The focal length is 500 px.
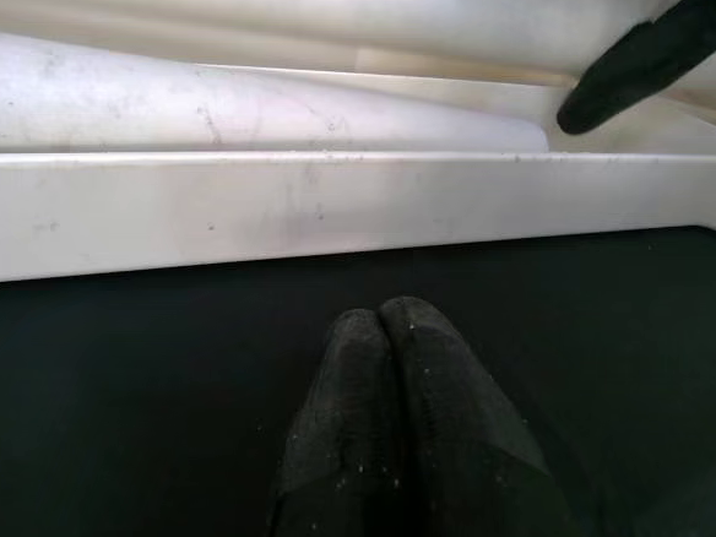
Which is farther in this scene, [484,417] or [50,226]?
[50,226]

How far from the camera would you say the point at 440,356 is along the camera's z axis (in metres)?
0.068

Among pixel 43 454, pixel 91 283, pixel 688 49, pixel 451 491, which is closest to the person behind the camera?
pixel 451 491

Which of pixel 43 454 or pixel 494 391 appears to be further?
pixel 43 454

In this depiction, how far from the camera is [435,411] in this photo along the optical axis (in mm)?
60

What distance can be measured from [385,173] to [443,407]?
7.5 cm

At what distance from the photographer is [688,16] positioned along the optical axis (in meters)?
0.183

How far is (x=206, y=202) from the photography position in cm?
11.1

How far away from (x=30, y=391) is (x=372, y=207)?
0.278 feet

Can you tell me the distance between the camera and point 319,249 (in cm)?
13.4

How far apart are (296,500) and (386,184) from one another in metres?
0.087

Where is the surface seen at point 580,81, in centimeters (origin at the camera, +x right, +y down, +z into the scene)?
(7.5, -6.3, 17.2)

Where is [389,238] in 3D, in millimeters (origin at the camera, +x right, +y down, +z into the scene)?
(9, -8, 141)

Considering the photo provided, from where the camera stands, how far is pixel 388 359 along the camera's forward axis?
2.85 inches

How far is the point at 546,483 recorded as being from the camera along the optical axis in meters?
0.054

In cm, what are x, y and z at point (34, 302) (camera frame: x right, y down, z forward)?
(-7.1, 0.7, 11.0)

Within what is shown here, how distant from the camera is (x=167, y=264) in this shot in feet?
0.391

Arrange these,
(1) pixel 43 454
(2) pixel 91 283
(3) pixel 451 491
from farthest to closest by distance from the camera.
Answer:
(2) pixel 91 283
(1) pixel 43 454
(3) pixel 451 491

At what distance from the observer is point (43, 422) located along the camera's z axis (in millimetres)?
93

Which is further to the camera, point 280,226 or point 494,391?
point 280,226

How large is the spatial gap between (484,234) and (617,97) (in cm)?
6.9

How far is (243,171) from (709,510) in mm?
117
